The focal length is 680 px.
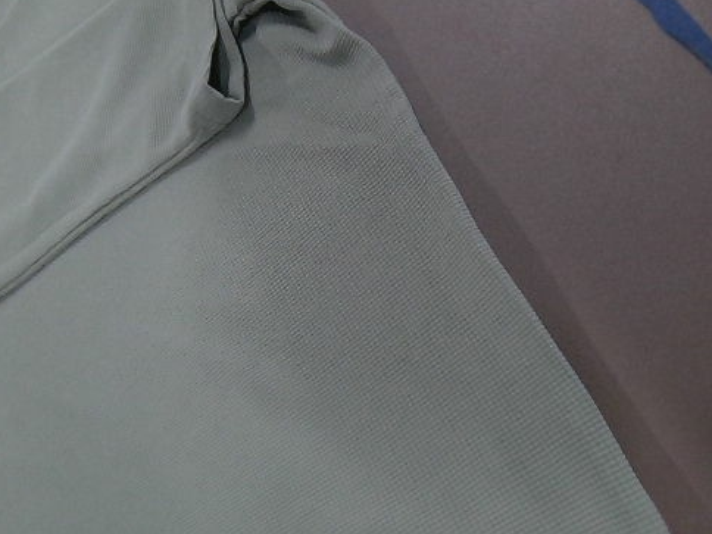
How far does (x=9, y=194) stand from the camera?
432 mm

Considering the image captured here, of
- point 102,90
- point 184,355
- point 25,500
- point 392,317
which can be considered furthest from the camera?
point 102,90

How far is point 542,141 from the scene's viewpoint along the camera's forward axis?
0.268m

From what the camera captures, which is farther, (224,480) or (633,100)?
(224,480)

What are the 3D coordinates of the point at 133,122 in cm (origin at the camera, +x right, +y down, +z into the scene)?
(-12.4, -8.0, 38.2)

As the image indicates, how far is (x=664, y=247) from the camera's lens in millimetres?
238

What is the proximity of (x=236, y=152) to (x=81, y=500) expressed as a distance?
0.654 feet

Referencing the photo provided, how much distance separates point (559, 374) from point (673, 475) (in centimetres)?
4.8

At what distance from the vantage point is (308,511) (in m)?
0.286

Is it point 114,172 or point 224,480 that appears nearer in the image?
point 224,480

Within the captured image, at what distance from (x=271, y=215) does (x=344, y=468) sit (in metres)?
0.123

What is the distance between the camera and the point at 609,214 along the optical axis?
0.249 meters

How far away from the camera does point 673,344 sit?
230mm

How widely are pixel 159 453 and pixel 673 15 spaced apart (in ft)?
0.965

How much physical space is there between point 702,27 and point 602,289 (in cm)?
10.1

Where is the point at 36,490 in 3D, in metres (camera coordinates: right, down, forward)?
(-0.177, 0.124, 0.374)

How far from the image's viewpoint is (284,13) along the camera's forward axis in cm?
34.3

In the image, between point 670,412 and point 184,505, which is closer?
point 670,412

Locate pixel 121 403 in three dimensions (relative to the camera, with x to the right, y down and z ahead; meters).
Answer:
(-0.122, 0.071, 0.353)

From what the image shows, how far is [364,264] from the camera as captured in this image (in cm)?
29.5

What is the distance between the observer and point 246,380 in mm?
316

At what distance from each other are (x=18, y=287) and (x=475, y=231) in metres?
0.293

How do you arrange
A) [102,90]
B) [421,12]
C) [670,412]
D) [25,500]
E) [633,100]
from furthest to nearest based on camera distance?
1. [102,90]
2. [25,500]
3. [421,12]
4. [633,100]
5. [670,412]
